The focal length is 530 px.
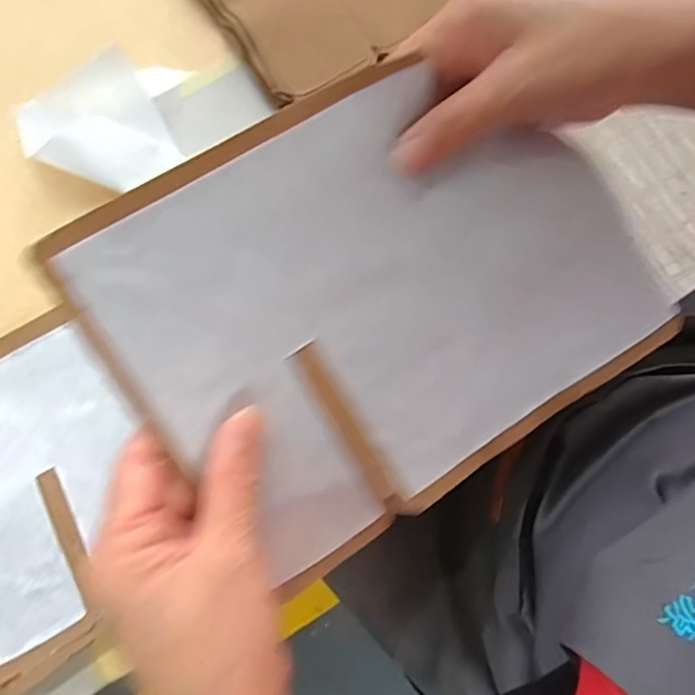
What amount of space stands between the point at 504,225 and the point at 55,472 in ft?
1.043

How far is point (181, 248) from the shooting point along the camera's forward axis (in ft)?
0.704

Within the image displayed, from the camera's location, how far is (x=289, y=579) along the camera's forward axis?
253 mm

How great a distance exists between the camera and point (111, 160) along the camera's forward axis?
1.267 ft

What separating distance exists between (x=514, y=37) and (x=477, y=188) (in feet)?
0.217

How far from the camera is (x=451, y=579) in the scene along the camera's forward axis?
453 millimetres

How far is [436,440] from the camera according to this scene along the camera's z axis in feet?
0.876

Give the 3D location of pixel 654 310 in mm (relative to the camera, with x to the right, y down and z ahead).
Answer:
(157, -20, 280)

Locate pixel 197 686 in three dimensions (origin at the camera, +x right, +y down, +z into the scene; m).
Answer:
(-0.052, 0.116, 0.187)

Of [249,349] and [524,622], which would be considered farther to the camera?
[524,622]

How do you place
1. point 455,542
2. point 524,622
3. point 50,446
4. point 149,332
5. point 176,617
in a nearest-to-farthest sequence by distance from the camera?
point 176,617 < point 149,332 < point 50,446 < point 524,622 < point 455,542

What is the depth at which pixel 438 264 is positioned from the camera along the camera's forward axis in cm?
26.6

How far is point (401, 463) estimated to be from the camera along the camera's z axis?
26.4 centimetres

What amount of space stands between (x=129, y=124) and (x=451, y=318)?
305 millimetres

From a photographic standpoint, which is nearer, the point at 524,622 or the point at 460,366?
the point at 460,366

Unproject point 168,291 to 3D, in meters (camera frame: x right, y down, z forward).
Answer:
(-0.074, -0.024, 0.216)

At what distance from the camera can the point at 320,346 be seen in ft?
0.815

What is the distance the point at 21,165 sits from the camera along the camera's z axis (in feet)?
1.324

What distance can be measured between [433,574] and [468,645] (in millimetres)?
55

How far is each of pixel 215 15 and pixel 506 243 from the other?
332mm

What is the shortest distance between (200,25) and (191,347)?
0.348m

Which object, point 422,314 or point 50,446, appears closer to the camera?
point 422,314

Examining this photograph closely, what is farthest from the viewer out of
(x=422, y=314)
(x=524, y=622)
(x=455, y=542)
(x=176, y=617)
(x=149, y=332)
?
(x=455, y=542)
